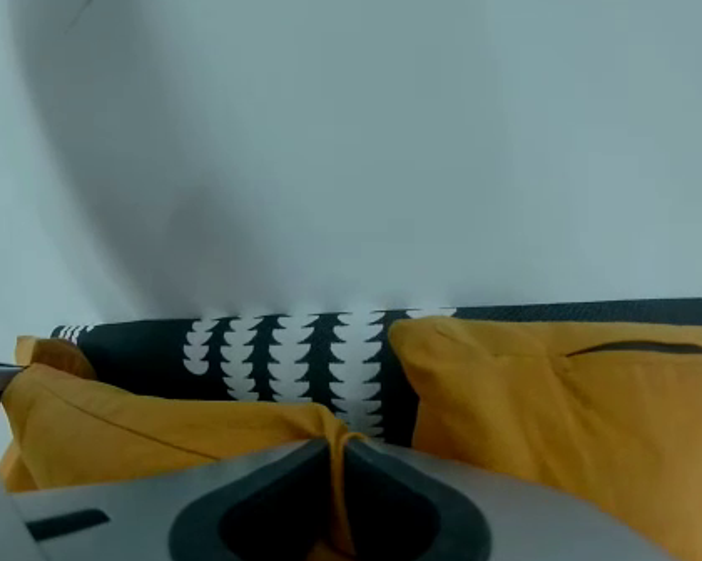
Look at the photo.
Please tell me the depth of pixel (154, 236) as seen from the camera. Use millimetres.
232 millimetres
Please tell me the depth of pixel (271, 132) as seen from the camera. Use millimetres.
163 millimetres
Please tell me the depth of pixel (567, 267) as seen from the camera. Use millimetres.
177 millimetres
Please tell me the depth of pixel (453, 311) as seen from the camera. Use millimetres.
216 millimetres
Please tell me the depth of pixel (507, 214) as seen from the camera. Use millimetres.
167 millimetres
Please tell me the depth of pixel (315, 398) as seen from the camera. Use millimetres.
221 millimetres
